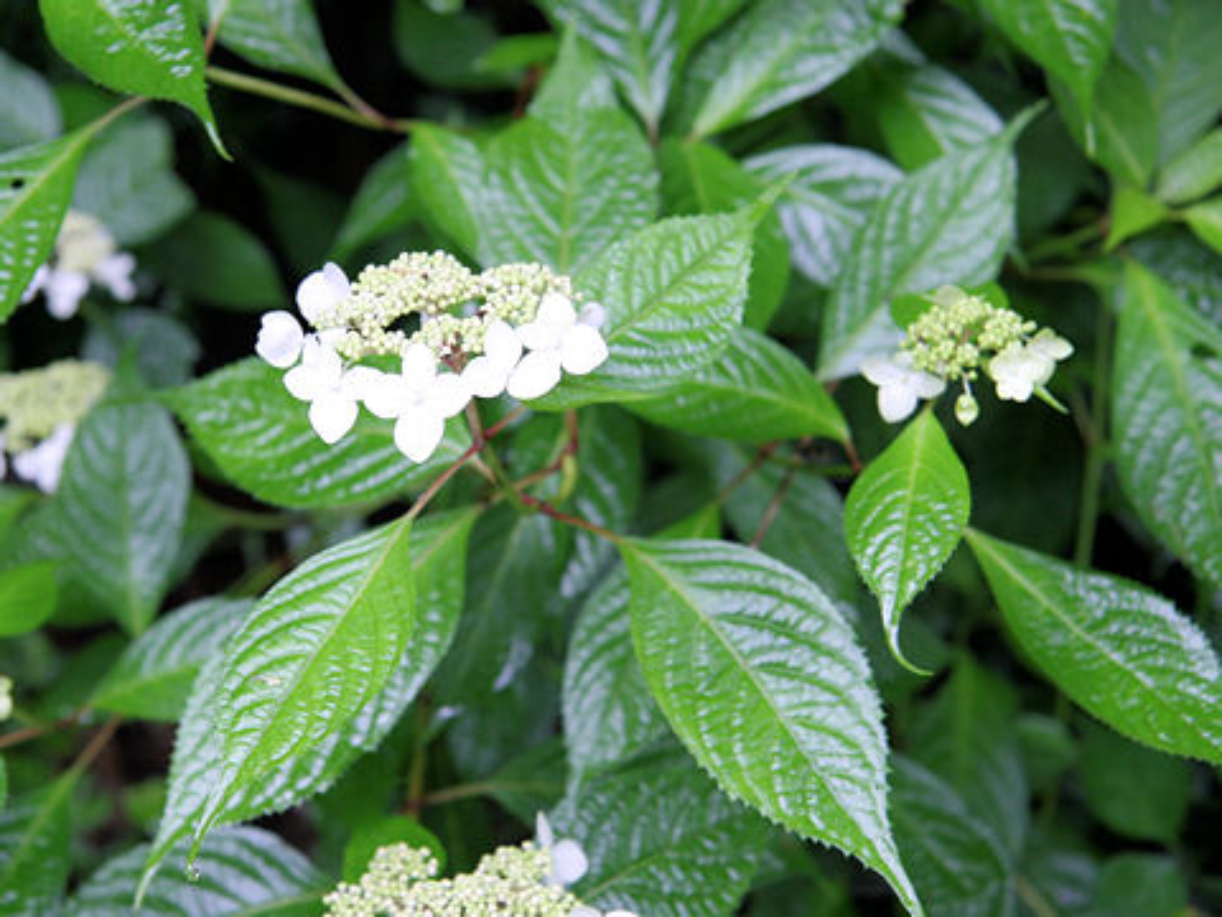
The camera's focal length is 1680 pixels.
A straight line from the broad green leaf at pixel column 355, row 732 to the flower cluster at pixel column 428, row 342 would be 110 mm long.
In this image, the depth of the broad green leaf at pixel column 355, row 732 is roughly 430 mm.
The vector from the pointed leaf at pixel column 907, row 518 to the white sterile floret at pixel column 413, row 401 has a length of 119 mm.
